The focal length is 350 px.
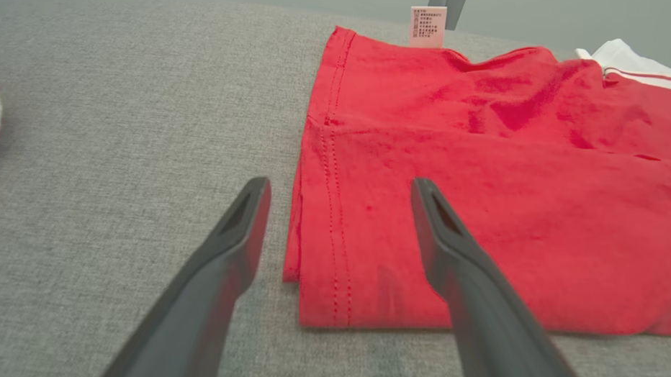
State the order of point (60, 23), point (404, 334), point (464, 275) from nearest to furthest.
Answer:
point (464, 275) < point (404, 334) < point (60, 23)

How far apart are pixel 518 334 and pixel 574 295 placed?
99 mm

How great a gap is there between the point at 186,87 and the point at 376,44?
14.3 centimetres

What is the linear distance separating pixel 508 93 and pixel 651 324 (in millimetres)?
146

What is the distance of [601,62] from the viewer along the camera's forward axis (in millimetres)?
338

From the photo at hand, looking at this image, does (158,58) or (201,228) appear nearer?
(201,228)

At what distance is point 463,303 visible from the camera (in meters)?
0.07

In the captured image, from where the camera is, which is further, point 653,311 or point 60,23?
point 60,23

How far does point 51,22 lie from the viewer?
25.9cm

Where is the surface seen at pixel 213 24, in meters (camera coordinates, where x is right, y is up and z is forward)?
(-0.101, 0.136, 0.281)

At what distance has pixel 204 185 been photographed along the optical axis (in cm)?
16.5

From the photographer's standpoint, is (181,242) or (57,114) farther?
(57,114)

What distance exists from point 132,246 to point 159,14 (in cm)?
23.2

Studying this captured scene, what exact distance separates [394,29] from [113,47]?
9.47 inches

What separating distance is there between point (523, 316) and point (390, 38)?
0.29 meters

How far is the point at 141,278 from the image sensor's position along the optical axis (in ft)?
0.44

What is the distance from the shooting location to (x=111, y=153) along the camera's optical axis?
0.17 meters

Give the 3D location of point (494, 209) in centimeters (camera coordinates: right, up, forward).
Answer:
(7.3, -1.0, 16.1)

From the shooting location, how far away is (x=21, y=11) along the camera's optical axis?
0.898 ft

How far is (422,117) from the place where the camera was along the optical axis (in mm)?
218

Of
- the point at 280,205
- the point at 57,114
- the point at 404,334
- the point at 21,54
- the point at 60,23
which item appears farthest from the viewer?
the point at 60,23

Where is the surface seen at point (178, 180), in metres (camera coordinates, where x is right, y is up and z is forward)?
(-0.074, 0.004, 0.165)

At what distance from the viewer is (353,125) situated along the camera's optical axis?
0.19m
